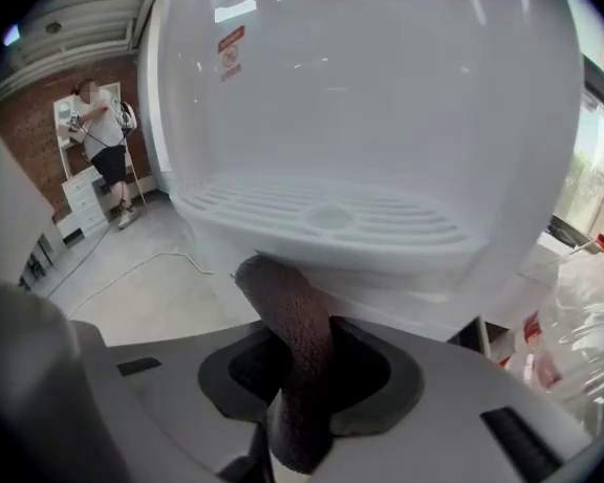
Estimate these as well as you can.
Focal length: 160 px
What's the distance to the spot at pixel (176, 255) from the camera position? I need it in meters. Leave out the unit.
0.794
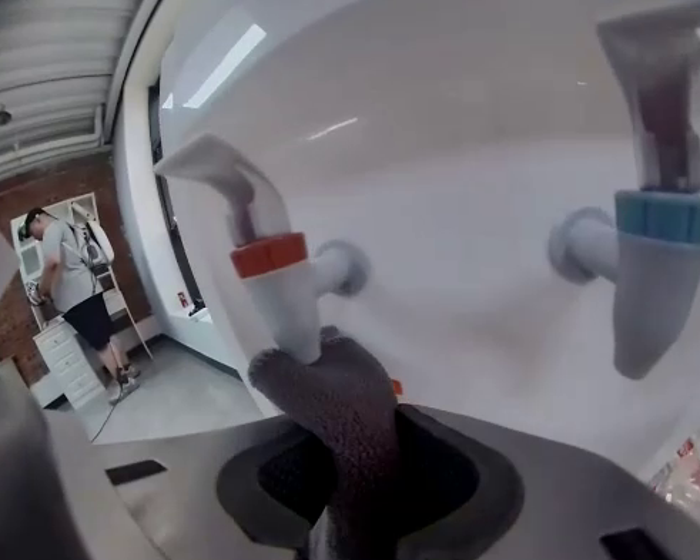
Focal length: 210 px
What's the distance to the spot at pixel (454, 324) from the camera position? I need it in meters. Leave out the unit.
0.086
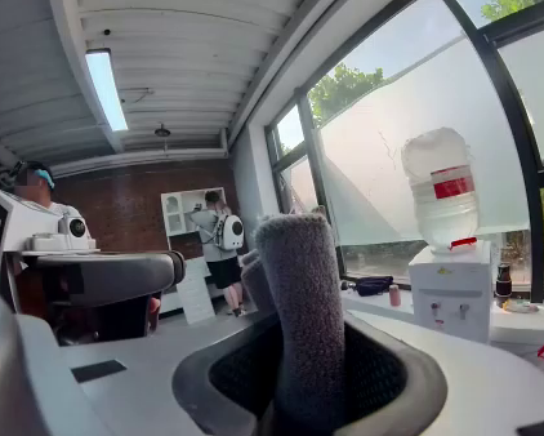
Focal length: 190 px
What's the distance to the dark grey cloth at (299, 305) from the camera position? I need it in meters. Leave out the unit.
0.076
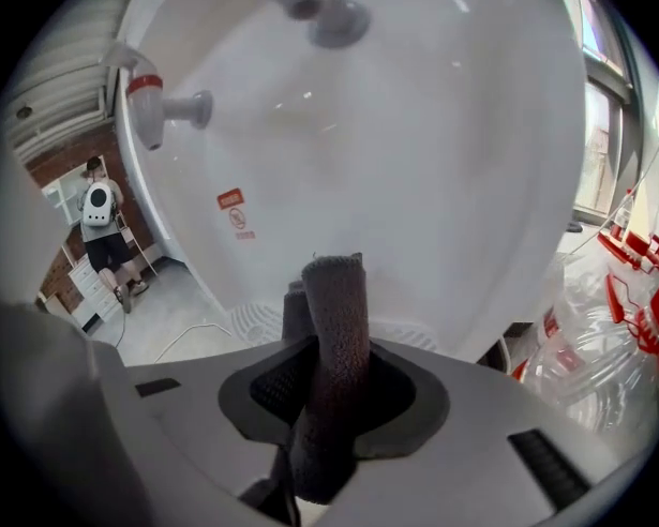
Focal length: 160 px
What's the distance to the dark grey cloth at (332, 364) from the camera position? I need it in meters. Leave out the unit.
0.078
